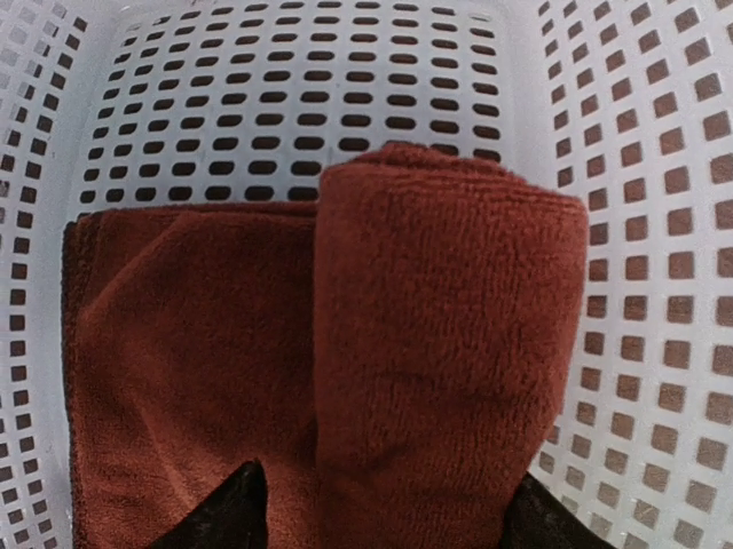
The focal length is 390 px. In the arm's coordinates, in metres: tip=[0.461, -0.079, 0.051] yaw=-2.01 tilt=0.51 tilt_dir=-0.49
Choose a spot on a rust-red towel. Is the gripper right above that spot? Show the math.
Rust-red towel: pixel (448, 343)
Spot straight below the gripper: (380, 486)
Error right in the image ≈ 0.012 m
Error up in the image ≈ 0.041 m
Image right, in the arm's axes = (cos(yaw), sin(yaw)) = (cos(-2.01), sin(-2.01)) = (-0.425, -0.905)
Image up, in the arm's axes = (-sin(yaw), cos(yaw)) = (0.905, -0.425)
Move = error right · image right + error up · image up = 0.012 · (-0.425, -0.905) + 0.041 · (0.905, -0.425) = (0.032, -0.028) m
New position = tip + move = (0.461, -0.079) + (0.032, -0.028) = (0.493, -0.107) m
Distance to move = √(0.032² + (-0.028)²) = 0.043 m
Lined up (within 0.02 m)? 0.043 ≥ 0.02, so no
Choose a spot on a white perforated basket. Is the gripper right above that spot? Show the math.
White perforated basket: pixel (286, 69)
Spot straight below the gripper: (380, 486)
Error right in the image ≈ -0.036 m
Error up in the image ≈ 0.139 m
Image right, in the arm's axes = (cos(yaw), sin(yaw)) = (cos(-2.01), sin(-2.01)) = (-0.425, -0.905)
Image up, in the arm's axes = (-sin(yaw), cos(yaw)) = (0.905, -0.425)
Move = error right · image right + error up · image up = -0.036 · (-0.425, -0.905) + 0.139 · (0.905, -0.425) = (0.141, -0.026) m
New position = tip + move = (0.461, -0.079) + (0.141, -0.026) = (0.602, -0.105) m
Distance to move = √(0.141² + (-0.026)²) = 0.143 m
Lined up (within 0.02 m)? 0.143 ≥ 0.02, so no
